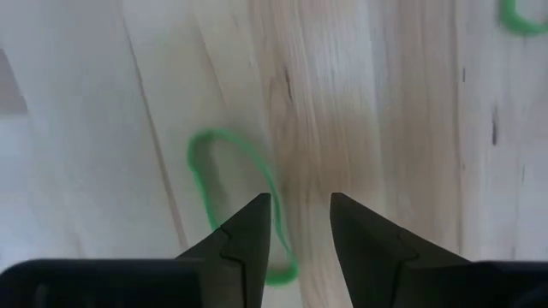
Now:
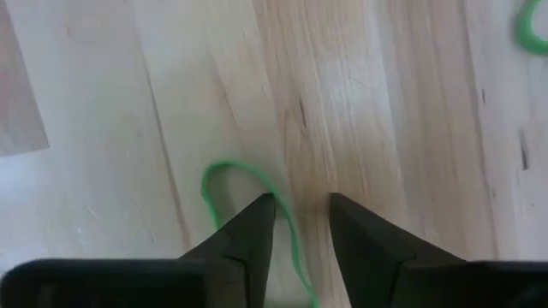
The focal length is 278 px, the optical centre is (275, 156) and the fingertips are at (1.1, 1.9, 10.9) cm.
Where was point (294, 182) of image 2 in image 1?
[278, 151]
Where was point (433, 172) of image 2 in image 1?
[408, 146]
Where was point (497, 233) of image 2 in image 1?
[462, 202]
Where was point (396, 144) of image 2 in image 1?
[378, 119]
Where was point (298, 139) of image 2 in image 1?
[283, 110]
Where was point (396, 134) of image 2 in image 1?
[376, 110]
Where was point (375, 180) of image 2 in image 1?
[354, 150]
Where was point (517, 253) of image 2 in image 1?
[478, 225]
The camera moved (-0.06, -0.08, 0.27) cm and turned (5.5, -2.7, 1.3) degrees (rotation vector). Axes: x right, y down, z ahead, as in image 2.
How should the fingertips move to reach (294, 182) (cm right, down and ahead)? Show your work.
In image 1: (278, 151)
Lens distortion: small
Without the rotation = (278, 151) rotated by (-5.5, 2.7, -1.3) degrees = (291, 178)
Parallax in y = 178 - 182 = -4 px, too small to triangulate
Estimated depth: about 9.2 cm
Right of the camera = (x - centre x) * depth / focal length = (294 - 275) * 9.2 / 278 = 0.6 cm
Down from the camera = (y - centre y) * depth / focal length = (182 - 156) * 9.2 / 278 = 0.9 cm
From the fingertips = (right, down, depth) - fingertips = (0.6, 0.9, 9.2) - (1.1, 1.9, 10.9) = (-0.5, -1.0, -1.7) cm
Between the fingers? maybe
